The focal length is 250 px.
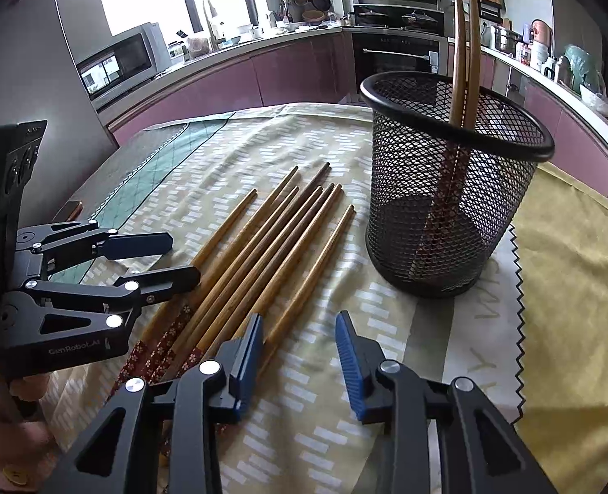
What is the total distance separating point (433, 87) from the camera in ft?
0.35

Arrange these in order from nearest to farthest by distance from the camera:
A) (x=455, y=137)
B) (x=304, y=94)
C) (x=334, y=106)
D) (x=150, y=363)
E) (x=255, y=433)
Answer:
1. (x=455, y=137)
2. (x=255, y=433)
3. (x=150, y=363)
4. (x=334, y=106)
5. (x=304, y=94)

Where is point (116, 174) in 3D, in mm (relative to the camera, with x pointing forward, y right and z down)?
(311, -297, -121)

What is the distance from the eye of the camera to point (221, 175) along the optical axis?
0.775 feet

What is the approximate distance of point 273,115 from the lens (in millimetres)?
306

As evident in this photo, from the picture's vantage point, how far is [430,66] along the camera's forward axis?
1.55m

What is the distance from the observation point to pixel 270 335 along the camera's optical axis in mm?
126

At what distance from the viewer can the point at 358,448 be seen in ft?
0.28

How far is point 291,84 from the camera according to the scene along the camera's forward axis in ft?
4.21

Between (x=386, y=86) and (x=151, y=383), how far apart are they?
205mm

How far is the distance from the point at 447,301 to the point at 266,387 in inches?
4.30

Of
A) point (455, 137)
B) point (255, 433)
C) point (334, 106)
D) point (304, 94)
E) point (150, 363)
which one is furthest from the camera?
point (304, 94)

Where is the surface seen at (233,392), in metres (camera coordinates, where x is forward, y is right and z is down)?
(0.070, -0.023, 0.047)

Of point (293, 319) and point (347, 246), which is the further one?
point (347, 246)

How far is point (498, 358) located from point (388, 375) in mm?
85

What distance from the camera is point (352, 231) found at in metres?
0.17

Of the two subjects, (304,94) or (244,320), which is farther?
(304,94)

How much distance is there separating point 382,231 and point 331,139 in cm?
16.3

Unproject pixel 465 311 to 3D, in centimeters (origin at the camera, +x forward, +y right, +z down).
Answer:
(11.9, 9.2, 3.5)

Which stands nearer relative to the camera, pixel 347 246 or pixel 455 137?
pixel 455 137

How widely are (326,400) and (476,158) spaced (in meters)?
0.12

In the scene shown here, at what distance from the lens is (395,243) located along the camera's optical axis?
0.12 m

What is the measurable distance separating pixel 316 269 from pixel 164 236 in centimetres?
11.8
